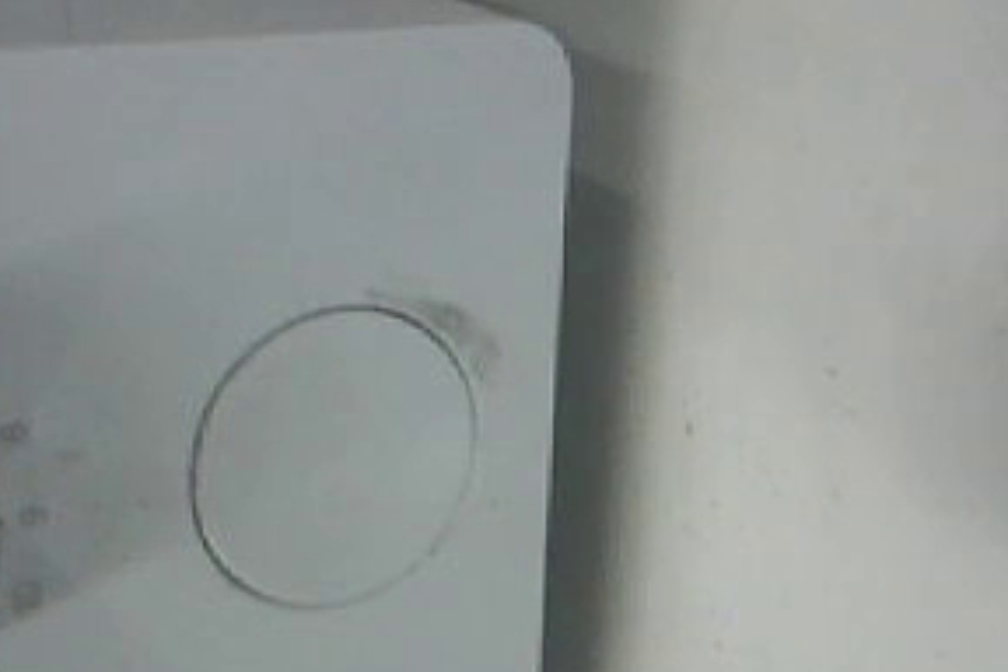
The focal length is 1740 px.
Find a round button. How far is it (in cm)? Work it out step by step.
Pixel: (334, 453)
Edges: (337, 309), (337, 603)
Span in pixels = 603 − 309 = 294 px
True span ≈ 3.5 cm
Depth = focal length × true span ÷ span in pixels = 1740 × 3.5 ÷ 294 = 20.7 cm
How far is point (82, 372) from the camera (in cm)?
17.8
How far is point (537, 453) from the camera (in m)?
0.206
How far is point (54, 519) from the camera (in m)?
0.182
